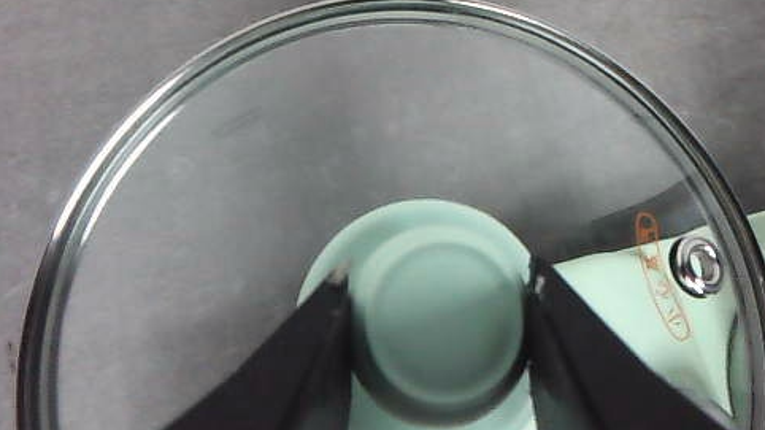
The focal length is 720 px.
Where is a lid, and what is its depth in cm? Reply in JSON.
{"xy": [449, 119], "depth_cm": 41.5}
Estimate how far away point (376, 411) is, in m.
0.114
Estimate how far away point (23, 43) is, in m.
0.422
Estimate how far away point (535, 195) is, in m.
0.402
